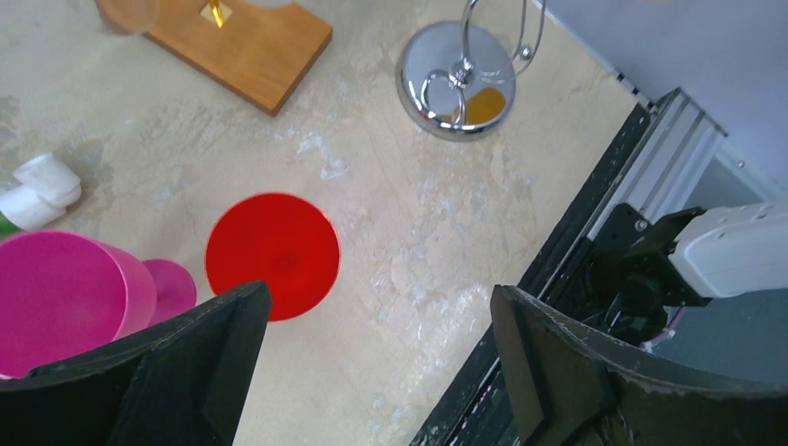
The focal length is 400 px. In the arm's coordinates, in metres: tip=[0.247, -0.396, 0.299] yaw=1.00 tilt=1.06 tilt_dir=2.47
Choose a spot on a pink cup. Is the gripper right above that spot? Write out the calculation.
Pink cup: at (77, 287)
Where the gripper would land: (337, 304)
Gap right in the picture ≈ -0.193 m
Gap up in the picture ≈ 0.007 m
Picture right, in the arm's axes = (cos(yaw), sin(yaw)) = (cos(1.00), sin(1.00)) = (0.540, 0.841)
Picture up, in the arm's axes = (-sin(yaw), cos(yaw)) = (-0.841, 0.540)
Move = gap right · picture right + gap up · picture up = -0.193 · (0.540, 0.841) + 0.007 · (-0.841, 0.540) = (-0.110, -0.159) m
Goal = tip + move = (0.247, -0.396) + (-0.110, -0.159) = (0.137, -0.555) m
Distance to move = √((-0.110)² + (-0.159)²) = 0.193 m
Lined up (within 0.02 m)? 0.193 ≥ 0.02, so no
